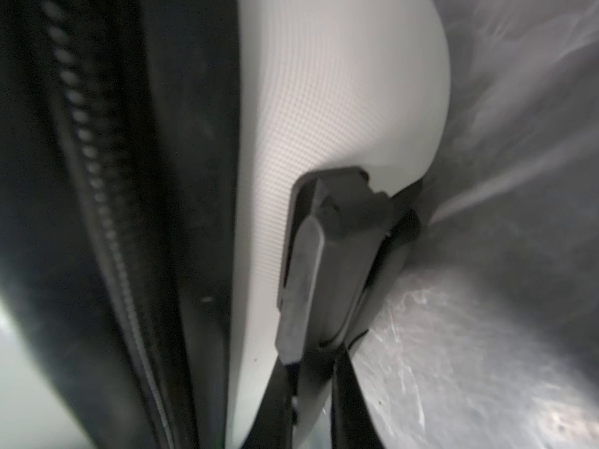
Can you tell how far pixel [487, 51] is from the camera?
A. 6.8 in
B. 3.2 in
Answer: B
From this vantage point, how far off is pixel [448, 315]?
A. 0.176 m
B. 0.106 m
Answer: B
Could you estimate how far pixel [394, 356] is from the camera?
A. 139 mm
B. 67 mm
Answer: A
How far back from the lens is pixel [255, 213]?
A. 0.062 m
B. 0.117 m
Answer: A
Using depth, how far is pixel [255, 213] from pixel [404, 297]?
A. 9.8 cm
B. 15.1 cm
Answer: A
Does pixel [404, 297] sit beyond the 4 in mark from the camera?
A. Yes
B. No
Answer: A
